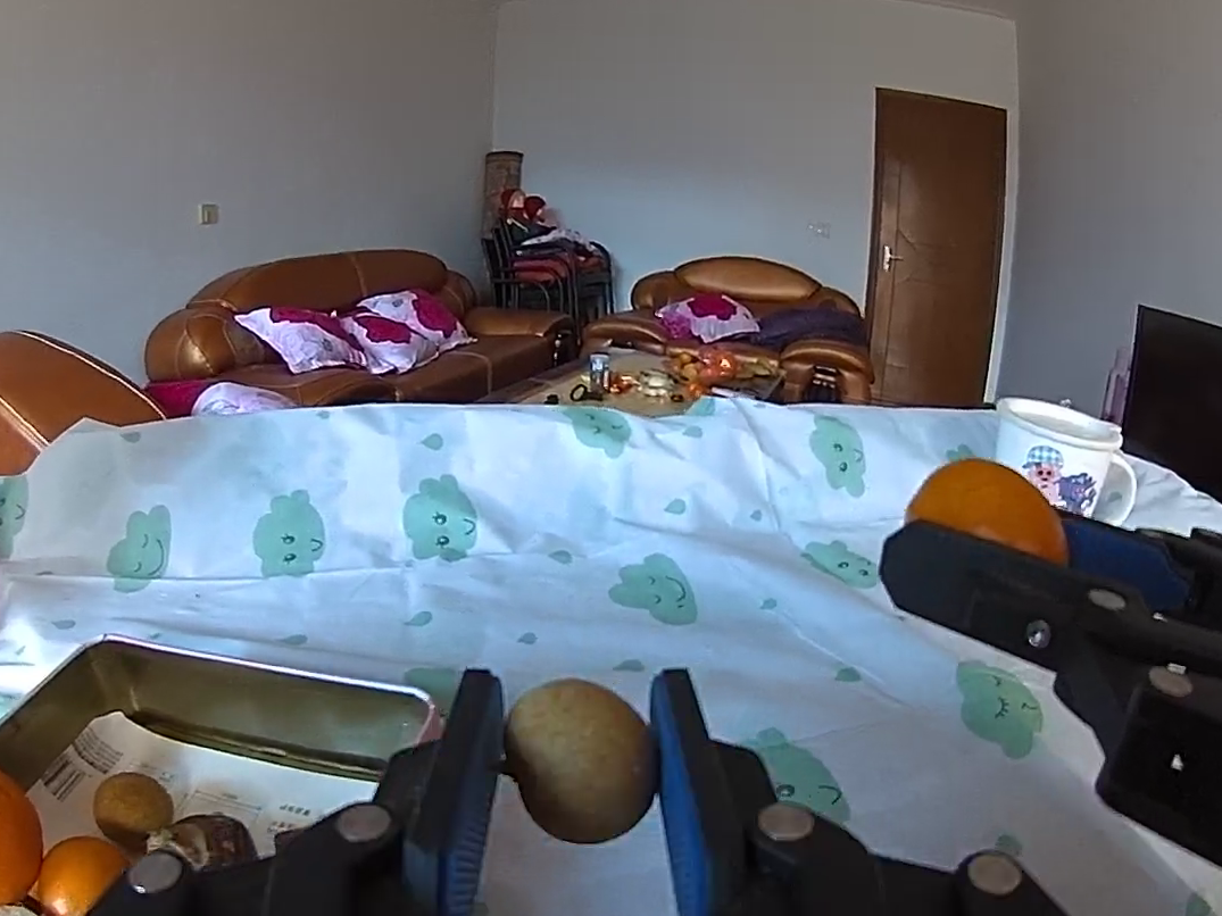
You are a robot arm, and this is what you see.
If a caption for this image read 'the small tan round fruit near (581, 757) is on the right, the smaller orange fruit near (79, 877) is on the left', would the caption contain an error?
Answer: no
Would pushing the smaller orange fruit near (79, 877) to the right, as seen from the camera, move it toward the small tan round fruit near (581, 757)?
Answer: yes
